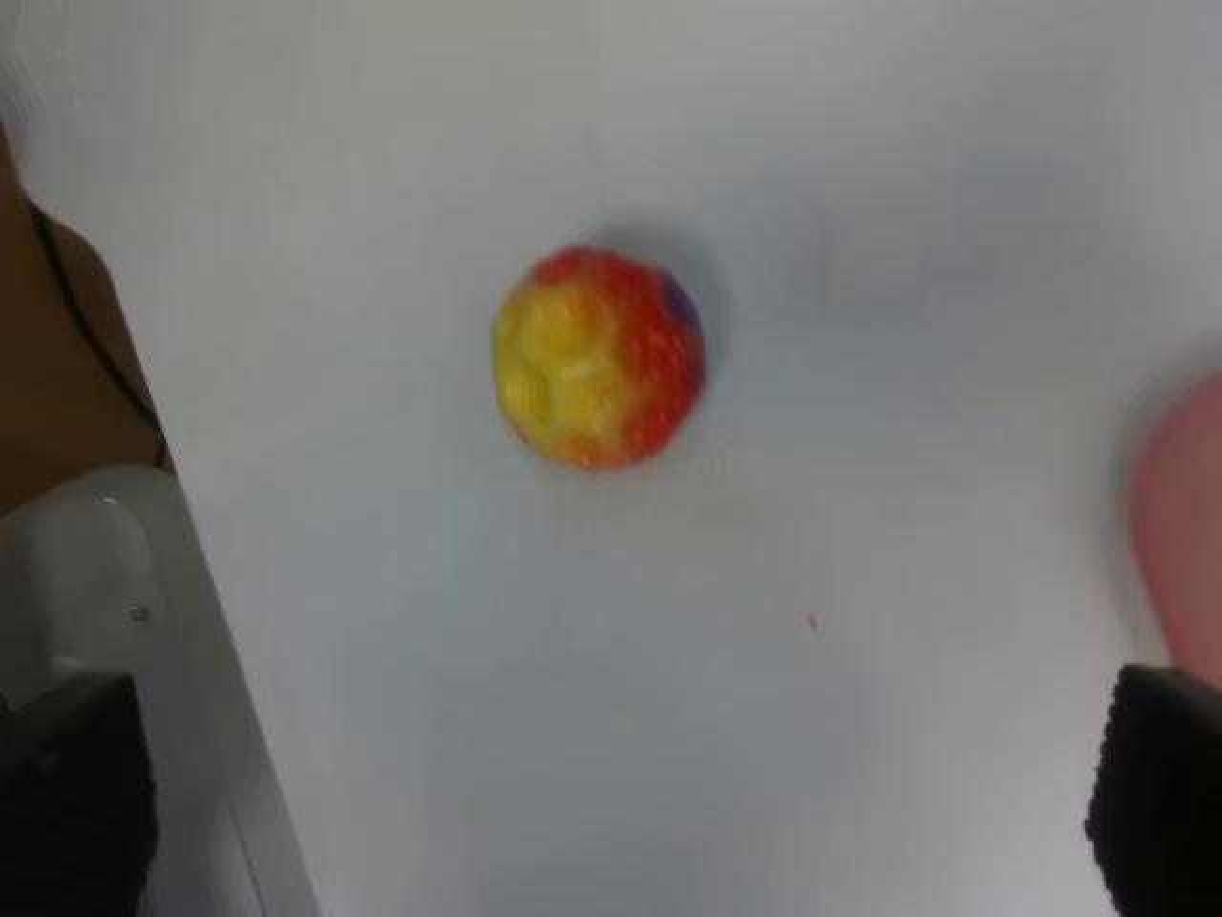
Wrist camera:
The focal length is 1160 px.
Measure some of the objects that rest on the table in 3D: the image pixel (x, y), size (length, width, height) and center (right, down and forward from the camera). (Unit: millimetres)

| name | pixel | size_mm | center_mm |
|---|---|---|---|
| red and yellow ball | [598, 356] | [62, 58, 60] | [-1, -26, 357] |

